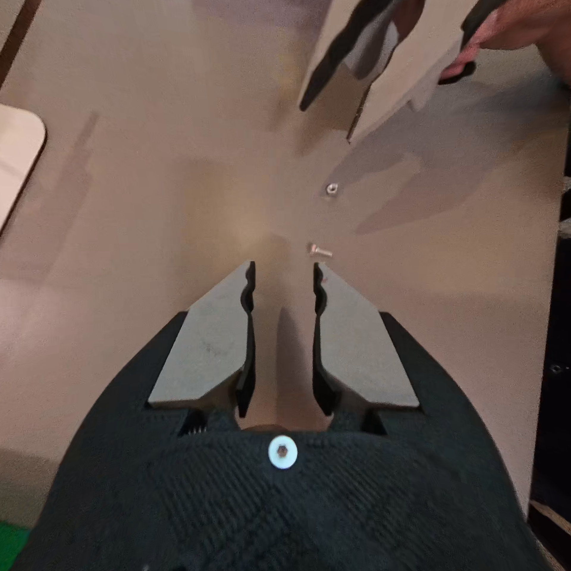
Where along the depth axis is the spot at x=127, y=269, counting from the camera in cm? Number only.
22.6
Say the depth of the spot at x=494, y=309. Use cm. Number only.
20.6
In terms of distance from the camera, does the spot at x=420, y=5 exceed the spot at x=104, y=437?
Yes.
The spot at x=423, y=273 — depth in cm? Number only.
21.3
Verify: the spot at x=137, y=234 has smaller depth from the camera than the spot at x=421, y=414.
No.
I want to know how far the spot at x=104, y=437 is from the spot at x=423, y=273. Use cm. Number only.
23.3
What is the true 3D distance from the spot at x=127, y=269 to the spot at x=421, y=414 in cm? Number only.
25.2
